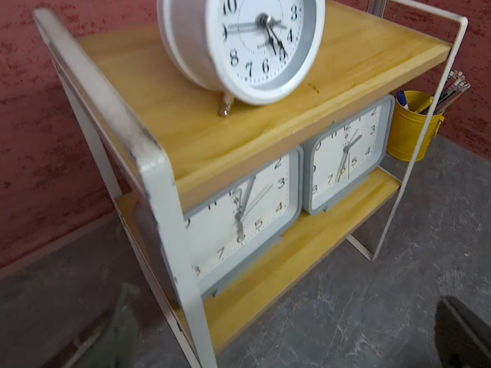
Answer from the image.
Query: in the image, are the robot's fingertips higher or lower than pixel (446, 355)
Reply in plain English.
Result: The robot's fingertips are higher in the image.
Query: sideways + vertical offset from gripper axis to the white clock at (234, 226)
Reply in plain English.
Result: Aligning the claw with the white clock at (234, 226) in gripper coordinates takes 0.044 m left and 0.097 m down.
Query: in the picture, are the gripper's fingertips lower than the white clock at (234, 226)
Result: Yes.
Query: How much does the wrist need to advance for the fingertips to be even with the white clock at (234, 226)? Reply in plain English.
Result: The along-axis distance from the fingertips to the white clock at (234, 226) works out to 0.146 m.
